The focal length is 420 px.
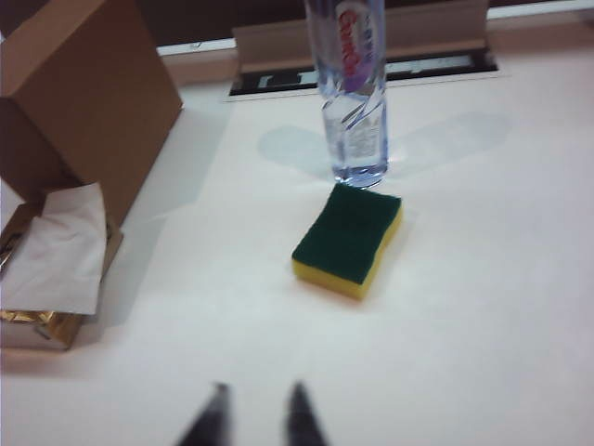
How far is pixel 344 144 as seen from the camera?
419 mm

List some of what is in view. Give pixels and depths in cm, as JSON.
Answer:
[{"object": "sponge", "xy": [349, 233], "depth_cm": 38.7}]

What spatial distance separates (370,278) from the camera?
371 mm

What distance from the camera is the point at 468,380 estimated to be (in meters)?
0.313

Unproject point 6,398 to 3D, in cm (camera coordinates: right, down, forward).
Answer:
(-25.6, 15.2, 36.2)

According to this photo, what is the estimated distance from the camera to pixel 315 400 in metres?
0.320

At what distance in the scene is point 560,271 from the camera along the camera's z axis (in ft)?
1.170

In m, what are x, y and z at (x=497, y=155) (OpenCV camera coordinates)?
(0.210, -0.071, 0.456)

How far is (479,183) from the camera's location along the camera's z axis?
43.5cm

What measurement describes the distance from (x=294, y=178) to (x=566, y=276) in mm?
280

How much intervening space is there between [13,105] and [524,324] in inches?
17.67

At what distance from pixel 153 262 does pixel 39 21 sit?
11.18 inches

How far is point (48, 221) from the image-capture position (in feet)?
1.328

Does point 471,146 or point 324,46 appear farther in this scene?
point 471,146

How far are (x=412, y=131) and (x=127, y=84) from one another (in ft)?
1.102

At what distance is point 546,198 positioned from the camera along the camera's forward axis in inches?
16.09

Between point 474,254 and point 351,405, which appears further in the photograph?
point 474,254
